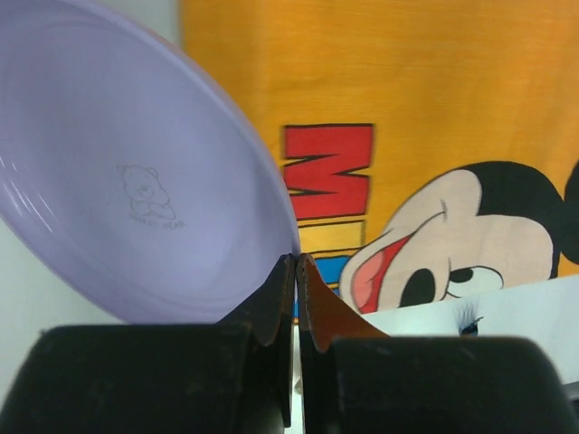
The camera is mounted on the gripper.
From this vantage point, how far off is the surface at (114, 238)?
(A) 12 in
(B) 25 in
(C) 17 in
(D) 8 in
D

Which object lies further away from the lens, the surface at (321, 101) or the plate located at (136, 172)?
(A) the plate located at (136, 172)
(B) the surface at (321, 101)
B

Compare the depth of the surface at (440, 61) and the surface at (251, 33); which is closer to the camera?
(A) the surface at (251, 33)
(B) the surface at (440, 61)
A

